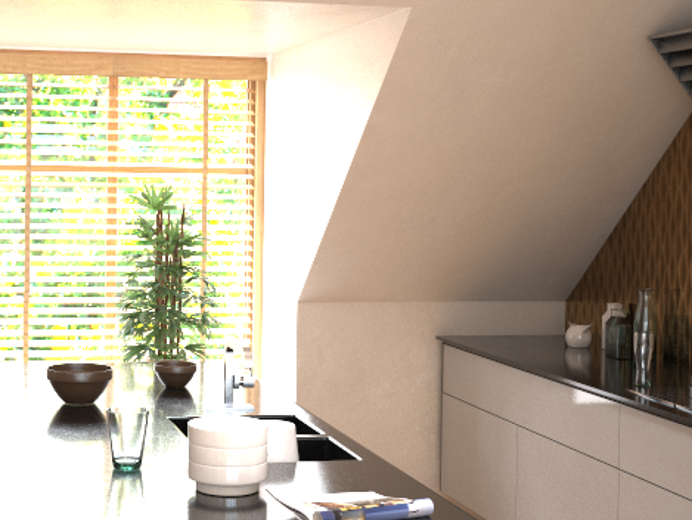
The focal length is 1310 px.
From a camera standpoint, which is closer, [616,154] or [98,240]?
[616,154]

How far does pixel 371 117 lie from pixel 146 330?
1.47m

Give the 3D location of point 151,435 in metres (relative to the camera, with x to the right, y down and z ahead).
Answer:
(-0.53, 0.47, 3.55)

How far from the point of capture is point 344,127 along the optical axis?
5.06 m

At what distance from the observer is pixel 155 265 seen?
220 inches

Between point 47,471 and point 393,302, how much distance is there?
9.63 ft

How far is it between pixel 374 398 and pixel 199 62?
68.0 inches

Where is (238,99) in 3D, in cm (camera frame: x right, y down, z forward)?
(-51, -76, 617)

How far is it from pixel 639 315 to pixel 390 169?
1.15 metres

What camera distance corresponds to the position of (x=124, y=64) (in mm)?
5924

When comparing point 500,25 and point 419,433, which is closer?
point 500,25

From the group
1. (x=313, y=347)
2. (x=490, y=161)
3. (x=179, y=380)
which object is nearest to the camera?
(x=179, y=380)

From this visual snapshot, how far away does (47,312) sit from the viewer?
5921 millimetres

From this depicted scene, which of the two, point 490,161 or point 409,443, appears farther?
point 409,443

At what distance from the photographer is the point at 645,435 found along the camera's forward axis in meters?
4.29

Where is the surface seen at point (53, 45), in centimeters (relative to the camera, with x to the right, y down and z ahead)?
(-129, -95, 564)

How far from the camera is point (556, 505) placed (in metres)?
4.87

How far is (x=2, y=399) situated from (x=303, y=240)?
190 cm

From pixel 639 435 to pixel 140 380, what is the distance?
164 cm

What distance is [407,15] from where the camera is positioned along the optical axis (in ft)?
14.4

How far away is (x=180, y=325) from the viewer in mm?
5890

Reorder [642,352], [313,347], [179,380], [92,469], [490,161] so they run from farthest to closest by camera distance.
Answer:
[313,347]
[490,161]
[642,352]
[179,380]
[92,469]

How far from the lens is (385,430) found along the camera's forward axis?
5868 mm
